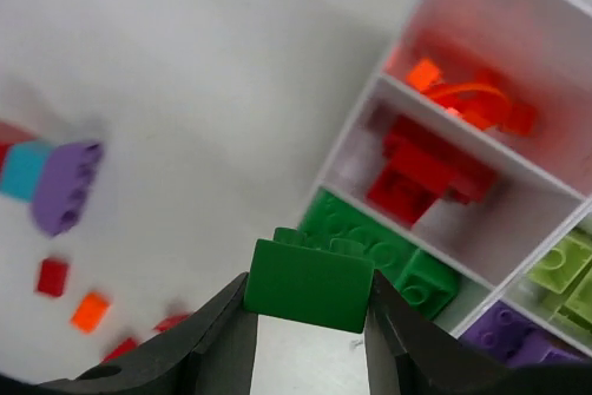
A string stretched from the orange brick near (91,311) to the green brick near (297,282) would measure 0.26 meters.
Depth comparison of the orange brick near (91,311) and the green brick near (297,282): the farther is the orange brick.
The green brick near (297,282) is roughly 0.02 meters across.
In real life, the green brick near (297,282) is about 0.03 meters long.
